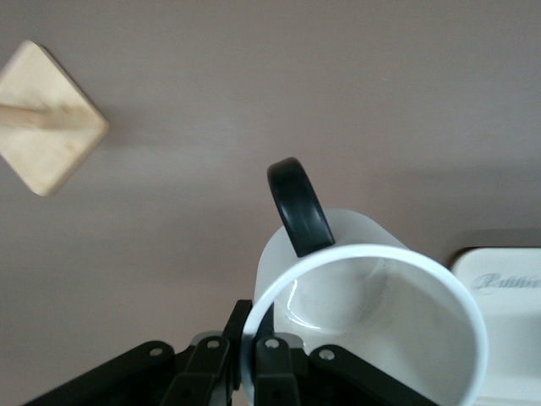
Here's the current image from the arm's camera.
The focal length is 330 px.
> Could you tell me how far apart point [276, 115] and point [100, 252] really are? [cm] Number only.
33.5
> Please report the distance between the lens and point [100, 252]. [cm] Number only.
49.6
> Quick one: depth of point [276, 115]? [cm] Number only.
42.1
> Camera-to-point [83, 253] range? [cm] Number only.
50.1
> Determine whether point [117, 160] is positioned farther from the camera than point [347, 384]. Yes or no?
yes
